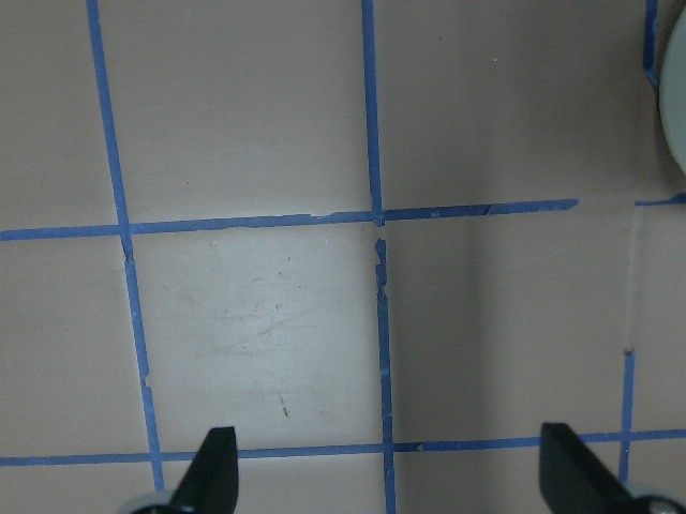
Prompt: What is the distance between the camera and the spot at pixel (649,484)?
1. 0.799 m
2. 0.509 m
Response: 2.

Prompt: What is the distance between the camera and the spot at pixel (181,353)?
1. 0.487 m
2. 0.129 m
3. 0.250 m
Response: 1.

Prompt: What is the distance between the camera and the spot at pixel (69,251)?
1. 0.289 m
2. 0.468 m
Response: 2.

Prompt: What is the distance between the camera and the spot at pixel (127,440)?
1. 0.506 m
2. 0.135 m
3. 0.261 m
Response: 1.

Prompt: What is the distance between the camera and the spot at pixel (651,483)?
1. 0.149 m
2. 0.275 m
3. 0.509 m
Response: 3.

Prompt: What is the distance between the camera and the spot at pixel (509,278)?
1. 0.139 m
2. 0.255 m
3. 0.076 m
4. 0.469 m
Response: 4.

